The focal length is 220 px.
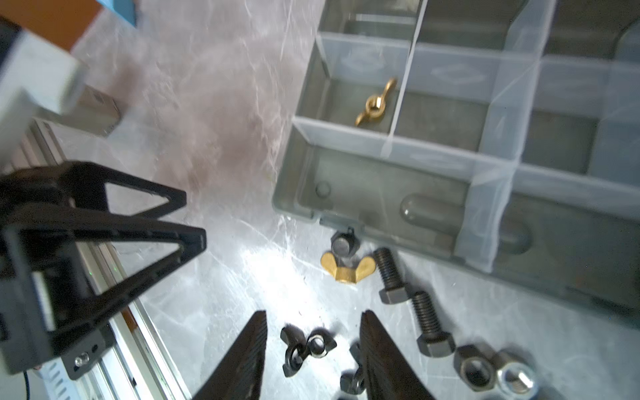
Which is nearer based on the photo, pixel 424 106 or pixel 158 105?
pixel 424 106

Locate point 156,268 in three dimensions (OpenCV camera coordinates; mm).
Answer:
(-92, 41, 131)

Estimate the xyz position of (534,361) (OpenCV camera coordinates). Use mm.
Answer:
(166, 117, 168)

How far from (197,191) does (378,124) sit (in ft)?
0.670

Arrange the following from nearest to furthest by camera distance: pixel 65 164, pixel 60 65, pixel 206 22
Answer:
pixel 60 65 < pixel 65 164 < pixel 206 22

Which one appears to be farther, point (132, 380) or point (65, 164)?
point (132, 380)

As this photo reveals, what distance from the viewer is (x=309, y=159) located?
0.222 m

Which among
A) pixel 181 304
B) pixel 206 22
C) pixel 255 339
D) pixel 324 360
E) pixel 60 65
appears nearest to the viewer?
pixel 255 339

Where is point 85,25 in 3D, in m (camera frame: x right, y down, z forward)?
(-0.332, -0.231, 0.327)

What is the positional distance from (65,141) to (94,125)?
87mm

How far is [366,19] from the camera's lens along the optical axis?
0.219 metres

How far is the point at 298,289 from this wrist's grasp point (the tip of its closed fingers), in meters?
0.128

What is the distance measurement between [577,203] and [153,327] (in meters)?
0.411

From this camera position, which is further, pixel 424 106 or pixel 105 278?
pixel 105 278

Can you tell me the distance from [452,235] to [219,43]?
0.311m

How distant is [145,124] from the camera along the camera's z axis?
282mm

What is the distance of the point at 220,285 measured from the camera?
0.777 ft

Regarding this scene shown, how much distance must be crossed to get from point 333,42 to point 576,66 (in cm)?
14.9

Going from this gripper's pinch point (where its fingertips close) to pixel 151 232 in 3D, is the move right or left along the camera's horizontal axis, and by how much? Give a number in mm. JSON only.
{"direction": "left", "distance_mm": 89}

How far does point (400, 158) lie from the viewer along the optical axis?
0.182m

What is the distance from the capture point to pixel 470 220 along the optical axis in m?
0.168

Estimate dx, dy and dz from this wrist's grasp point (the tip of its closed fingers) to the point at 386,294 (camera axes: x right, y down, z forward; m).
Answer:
(0.059, 0.023, 0.082)

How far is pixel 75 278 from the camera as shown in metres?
0.105

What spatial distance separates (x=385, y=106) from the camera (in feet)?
0.652

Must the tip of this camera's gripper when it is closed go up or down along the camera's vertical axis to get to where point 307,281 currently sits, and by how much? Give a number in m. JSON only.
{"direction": "down", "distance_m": 0.028}

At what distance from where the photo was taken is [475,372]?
16.9 cm

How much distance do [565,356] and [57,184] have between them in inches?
14.35
